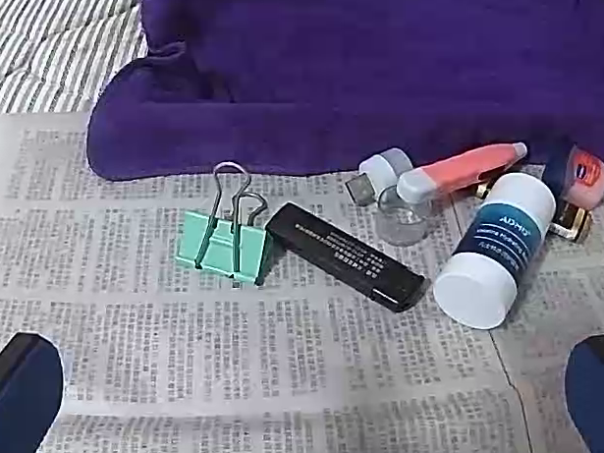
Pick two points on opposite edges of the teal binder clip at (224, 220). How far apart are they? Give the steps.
Actual size ≈ 3.8 cm
Opposite edges: (186, 212), (262, 228)
Apparent size = √((262 - 186)² + (228 - 212)²) = 78 px
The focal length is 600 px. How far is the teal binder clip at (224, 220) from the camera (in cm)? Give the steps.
Depth = focal length × actual size / apparent size = 600 × 3.8 / 78 = 29.2 cm
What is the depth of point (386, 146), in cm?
32.1
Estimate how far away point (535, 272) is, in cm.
28.8
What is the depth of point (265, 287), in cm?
27.9
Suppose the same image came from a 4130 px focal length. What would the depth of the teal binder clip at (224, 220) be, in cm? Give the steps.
Depth = focal length × actual size / apparent size = 4130 × 3.8 / 78 = 201.2 cm
